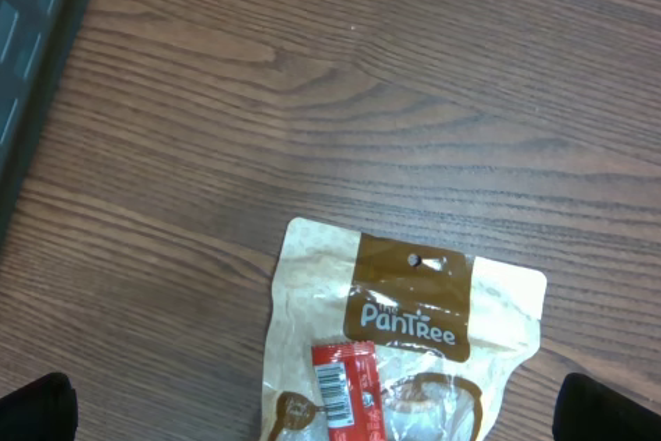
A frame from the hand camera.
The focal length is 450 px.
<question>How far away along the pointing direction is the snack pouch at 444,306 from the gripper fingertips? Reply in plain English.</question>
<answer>Along the tool axis, the snack pouch at 444,306 sits beyond the tool tip by 5.7 inches.</answer>
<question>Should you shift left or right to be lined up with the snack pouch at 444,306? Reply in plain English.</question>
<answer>Relative to my fingers, the snack pouch at 444,306 is on my right.</answer>
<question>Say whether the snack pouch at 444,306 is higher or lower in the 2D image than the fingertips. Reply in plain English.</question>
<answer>The snack pouch at 444,306 is higher in the 2D image.</answer>
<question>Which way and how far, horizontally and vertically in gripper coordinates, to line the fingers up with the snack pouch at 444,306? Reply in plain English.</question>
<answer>In the gripper's own frame, pointing the fingers straight at the snack pouch at 444,306 calls for a shift of 3.0 inches right and 2.9 inches down.</answer>
